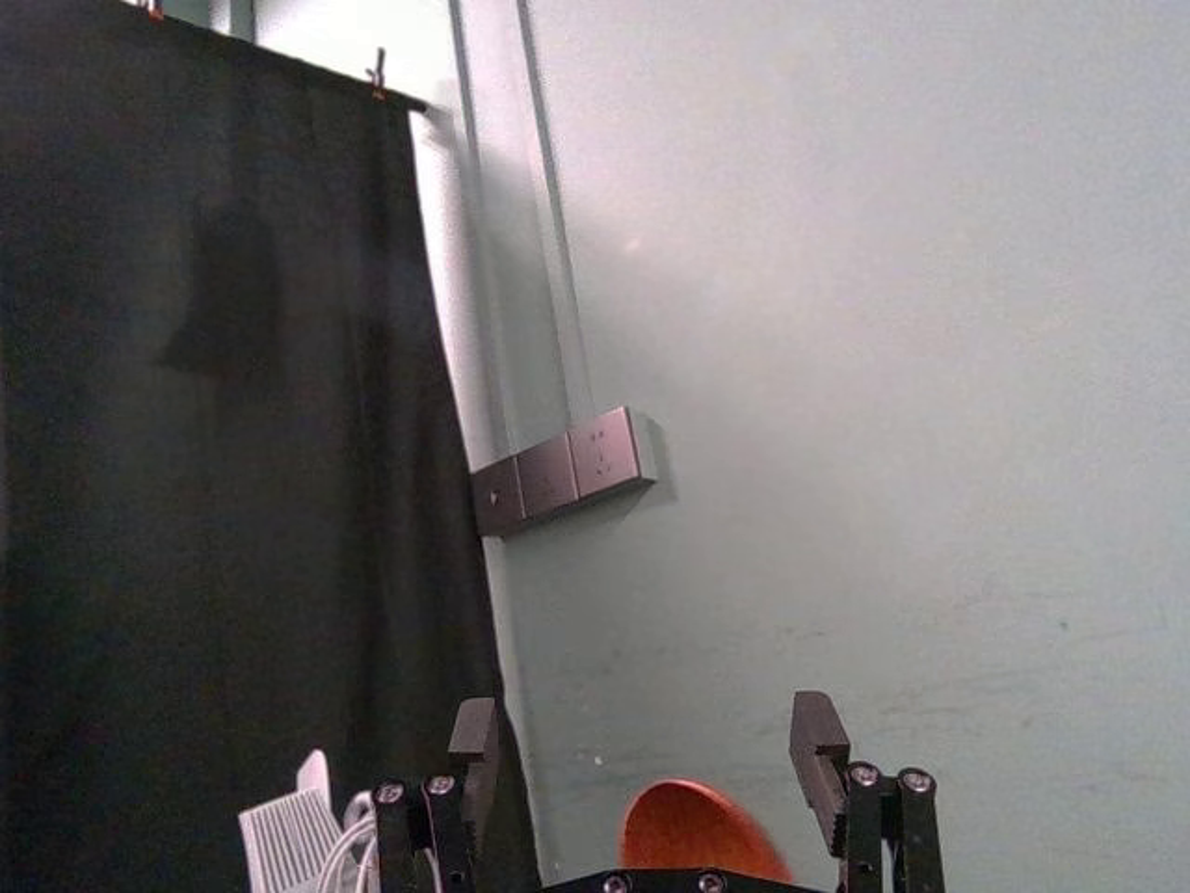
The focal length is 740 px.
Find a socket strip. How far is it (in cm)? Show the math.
Position in the image: (597, 460)
Endpoints: (551, 439), (575, 507)
Span in the image = sqrt((575 - 551)^2 + (507 - 439)^2) = 72 px
Real span ≈ 8.8 cm
Distance from the camera = focal length * real span / span in the image = 740 * 8.8 / 72 = 90.4 cm
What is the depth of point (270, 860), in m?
0.253
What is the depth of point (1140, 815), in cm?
53.2
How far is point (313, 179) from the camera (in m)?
1.017
